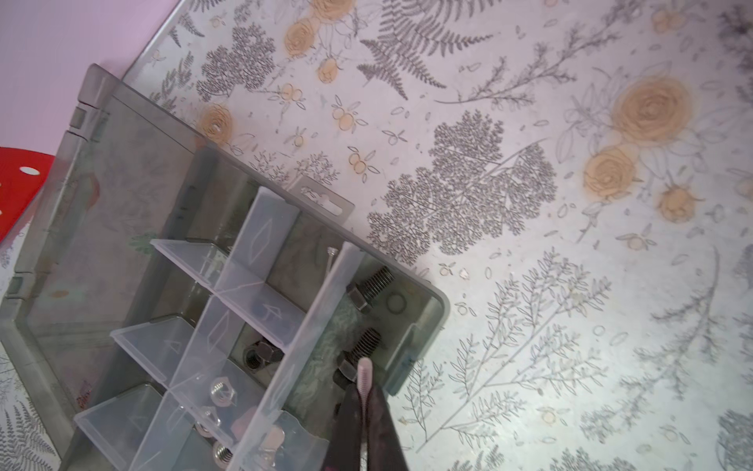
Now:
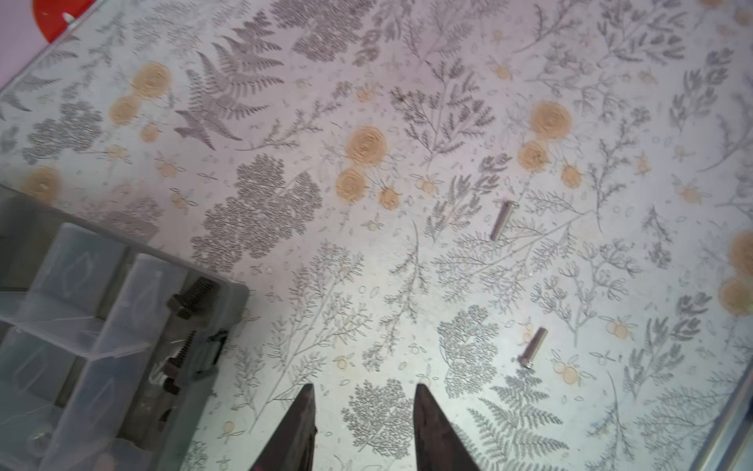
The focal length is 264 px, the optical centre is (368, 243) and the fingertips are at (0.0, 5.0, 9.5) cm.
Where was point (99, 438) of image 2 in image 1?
[273, 411]
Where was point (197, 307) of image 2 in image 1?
[374, 301]
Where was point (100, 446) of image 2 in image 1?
[273, 418]
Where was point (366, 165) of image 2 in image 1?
[644, 144]
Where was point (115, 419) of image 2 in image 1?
[285, 395]
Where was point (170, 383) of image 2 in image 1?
[338, 375]
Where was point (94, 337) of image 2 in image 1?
[273, 315]
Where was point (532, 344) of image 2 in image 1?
out of view
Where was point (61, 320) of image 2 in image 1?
[242, 287]
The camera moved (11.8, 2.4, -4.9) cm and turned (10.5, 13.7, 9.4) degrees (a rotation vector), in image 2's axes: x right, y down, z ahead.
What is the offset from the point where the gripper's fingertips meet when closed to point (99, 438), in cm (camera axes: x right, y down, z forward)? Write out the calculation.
Same point in image 1: (273, 411)
Lens distortion: small
Without the rotation = (273, 411) rotated by (-10.5, -13.7, -9.4) degrees = (213, 543)
Shift in x = 213 - 99 = 114 px
Pixels from centre = 213 - 368 = -155 px
Depth = (focal length * move right - pixels from centre * move ahead) / shift = (264 * 11.8 - (-155) * (-4.9)) / 114 = (3115.2 - 759.5) / 114 = 2355.7 / 114 = 20.7 cm
Right of the camera: about -21.1 cm
Down from the camera: about 14.3 cm
From the fingertips = (right, down, depth) - fingertips = (-21.1, 14.3, 20.7) - (0.0, 5.0, 9.5) = (-21.1, 9.3, 11.2) cm
Between the fingers? no
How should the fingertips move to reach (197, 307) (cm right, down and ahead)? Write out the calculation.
Same point in image 1: (374, 301)
Lens distortion: small
Without the rotation = (374, 301) rotated by (-10.5, -13.7, -9.4) degrees = (323, 360)
Shift in x = 323 - 197 = 126 px
Pixels from centre = 323 - 368 = -45 px
Depth = (focal length * move right - pixels from centre * move ahead) / shift = (264 * 11.8 - (-45) * (-4.9)) / 126 = (3115.2 - 220.5) / 126 = 2894.7 / 126 = 23.0 cm
Right of the camera: about -14.8 cm
Down from the camera: about 5.2 cm
From the fingertips = (right, down, depth) - fingertips = (-14.8, 5.2, 23.0) - (0.0, 5.0, 9.5) = (-14.8, 0.2, 13.5) cm
Between the fingers? no
